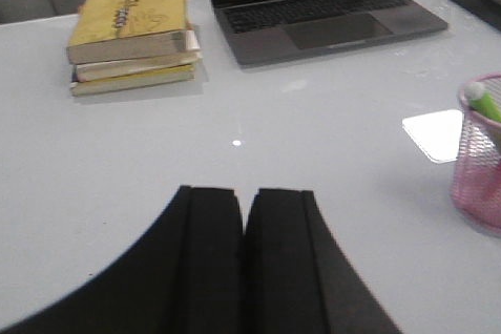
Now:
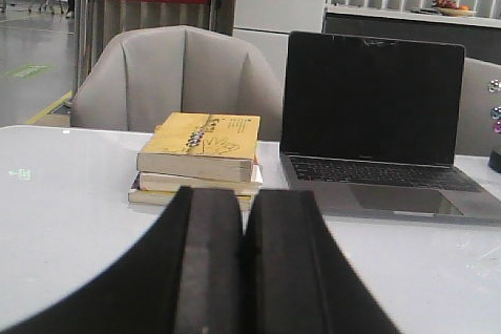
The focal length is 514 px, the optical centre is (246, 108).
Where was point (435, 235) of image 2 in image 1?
[368, 60]
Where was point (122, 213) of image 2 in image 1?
[71, 110]
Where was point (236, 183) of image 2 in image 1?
[173, 55]
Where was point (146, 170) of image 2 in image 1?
[80, 62]
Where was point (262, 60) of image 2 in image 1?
out of view
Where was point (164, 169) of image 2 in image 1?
[98, 57]
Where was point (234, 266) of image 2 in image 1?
on the gripper
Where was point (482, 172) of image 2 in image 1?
out of view
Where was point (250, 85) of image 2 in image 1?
out of view
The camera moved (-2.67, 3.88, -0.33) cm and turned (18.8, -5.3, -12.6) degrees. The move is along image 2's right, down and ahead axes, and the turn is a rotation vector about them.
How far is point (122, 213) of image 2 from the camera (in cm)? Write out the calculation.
Same point in image 1: (71, 110)
Lens distortion: small
With the camera's turn undone = (71, 110) rotated by (-18.8, 5.3, 12.6) degrees = (101, 246)
Shift in y = 246 − 213 = 33 px
Pixels from centre = 246 − 108 = 138 px
Depth = (focal length × move down − pixels from centre × move ahead) ÷ shift = (514 × 3.88 − 138 × (-0.33)) ÷ 33 = (1994.32 − (-45.54)) ÷ 33 = 2039.86 ÷ 33 = 61.8 cm
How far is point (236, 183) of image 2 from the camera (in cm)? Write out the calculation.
Same point in image 1: (173, 55)
Lens distortion: small
With the camera's turn undone = (173, 55) rotated by (-18.8, 5.3, 12.6) degrees = (215, 215)
Shift in y = 215 − 183 = 32 px
Pixels from centre = 215 − 108 = 107 px
Depth = (focal length × move down − pixels from centre × move ahead) ÷ shift = (514 × 3.88 − 107 × (-0.33)) ÷ 32 = (1994.32 − (-35.31)) ÷ 32 = 2029.63 ÷ 32 = 63.4 cm
